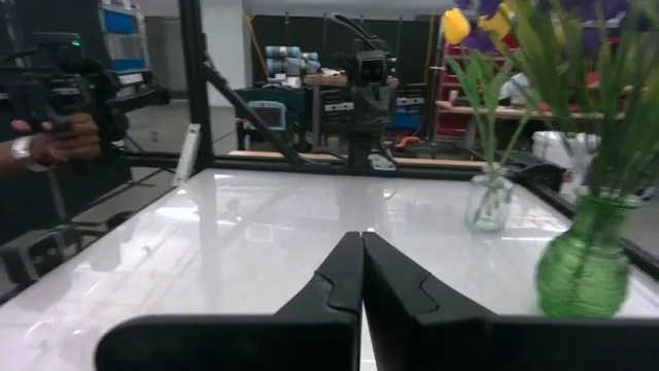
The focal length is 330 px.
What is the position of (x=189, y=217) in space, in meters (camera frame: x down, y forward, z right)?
(0.049, 0.532, -0.226)

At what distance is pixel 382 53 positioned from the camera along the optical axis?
1.851ft

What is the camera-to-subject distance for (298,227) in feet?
1.694

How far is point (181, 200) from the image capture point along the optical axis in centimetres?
59.3

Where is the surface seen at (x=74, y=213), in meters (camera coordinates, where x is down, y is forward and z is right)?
(0.195, 2.431, -1.890)

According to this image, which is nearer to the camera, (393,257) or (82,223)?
(393,257)

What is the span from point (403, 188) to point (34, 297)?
0.590 m

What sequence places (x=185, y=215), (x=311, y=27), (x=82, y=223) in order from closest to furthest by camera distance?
(x=185, y=215) < (x=82, y=223) < (x=311, y=27)

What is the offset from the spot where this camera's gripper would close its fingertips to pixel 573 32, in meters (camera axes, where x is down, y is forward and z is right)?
(-0.138, 0.145, 0.176)

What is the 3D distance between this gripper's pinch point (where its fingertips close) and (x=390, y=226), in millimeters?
433

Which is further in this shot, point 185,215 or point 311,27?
point 311,27

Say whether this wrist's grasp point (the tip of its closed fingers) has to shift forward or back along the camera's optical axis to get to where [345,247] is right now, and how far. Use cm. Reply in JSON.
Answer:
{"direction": "back", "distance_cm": 1.8}

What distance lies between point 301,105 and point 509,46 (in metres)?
2.576

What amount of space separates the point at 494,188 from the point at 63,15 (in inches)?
114.86

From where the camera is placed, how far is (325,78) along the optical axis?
270.1cm

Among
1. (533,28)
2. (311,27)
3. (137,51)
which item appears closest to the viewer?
(533,28)

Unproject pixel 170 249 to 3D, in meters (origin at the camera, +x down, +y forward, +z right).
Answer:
(0.083, 0.442, -0.214)

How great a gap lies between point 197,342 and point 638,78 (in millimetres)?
338

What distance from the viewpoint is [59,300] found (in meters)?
0.341

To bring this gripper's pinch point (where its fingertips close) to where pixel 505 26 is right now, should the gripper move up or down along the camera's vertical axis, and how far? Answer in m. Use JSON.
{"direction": "up", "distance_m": 0.153}

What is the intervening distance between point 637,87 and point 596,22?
0.190 ft

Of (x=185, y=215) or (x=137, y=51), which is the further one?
(x=137, y=51)

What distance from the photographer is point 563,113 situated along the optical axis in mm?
276

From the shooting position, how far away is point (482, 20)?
11.17 inches

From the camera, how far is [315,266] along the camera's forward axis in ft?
1.377

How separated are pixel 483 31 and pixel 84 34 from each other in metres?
3.048

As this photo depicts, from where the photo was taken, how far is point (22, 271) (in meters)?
0.352
